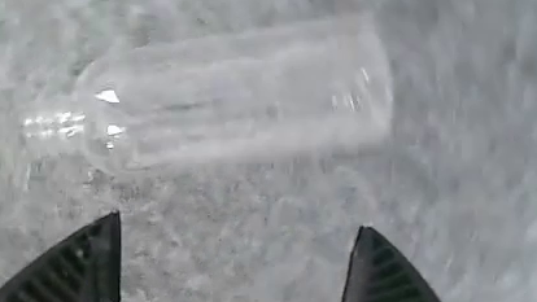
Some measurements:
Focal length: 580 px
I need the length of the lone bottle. Roughly 5 inches
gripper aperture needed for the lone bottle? Roughly 2 inches
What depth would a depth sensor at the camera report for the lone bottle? Roughly 8 inches
